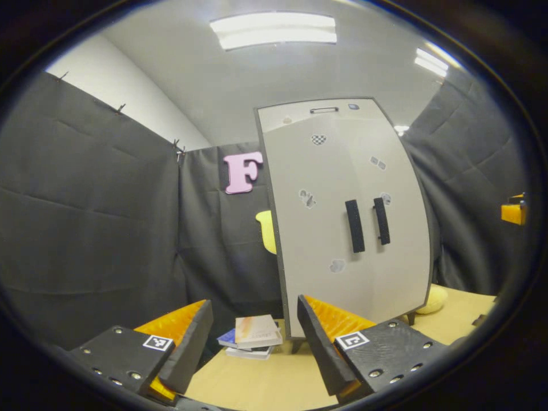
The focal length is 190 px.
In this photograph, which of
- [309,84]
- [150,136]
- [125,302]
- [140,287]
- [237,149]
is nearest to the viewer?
[125,302]

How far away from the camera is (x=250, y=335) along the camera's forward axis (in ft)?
1.856

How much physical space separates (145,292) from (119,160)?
79.2cm

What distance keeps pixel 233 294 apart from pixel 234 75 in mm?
2546

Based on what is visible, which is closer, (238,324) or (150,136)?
(238,324)

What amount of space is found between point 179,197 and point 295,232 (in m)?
0.936

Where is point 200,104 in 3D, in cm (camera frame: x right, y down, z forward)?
(-98.4, -165.3, 207.9)

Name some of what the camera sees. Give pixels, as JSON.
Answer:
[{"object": "tall pale-grey two-door cabinet", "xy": [346, 211]}, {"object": "light wooden tabletop", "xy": [260, 382]}]

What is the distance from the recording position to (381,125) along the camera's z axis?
0.577m

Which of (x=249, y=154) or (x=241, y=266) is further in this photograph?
(x=249, y=154)

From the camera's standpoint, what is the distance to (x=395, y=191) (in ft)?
1.693

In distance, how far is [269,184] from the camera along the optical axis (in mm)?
597

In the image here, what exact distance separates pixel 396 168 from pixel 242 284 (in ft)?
3.260

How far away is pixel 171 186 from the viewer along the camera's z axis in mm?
1090

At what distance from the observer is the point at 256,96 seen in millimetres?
2103

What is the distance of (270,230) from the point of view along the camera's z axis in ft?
3.376

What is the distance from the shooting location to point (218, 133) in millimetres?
2863

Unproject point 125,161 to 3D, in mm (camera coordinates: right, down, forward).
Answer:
(-791, -285, 722)
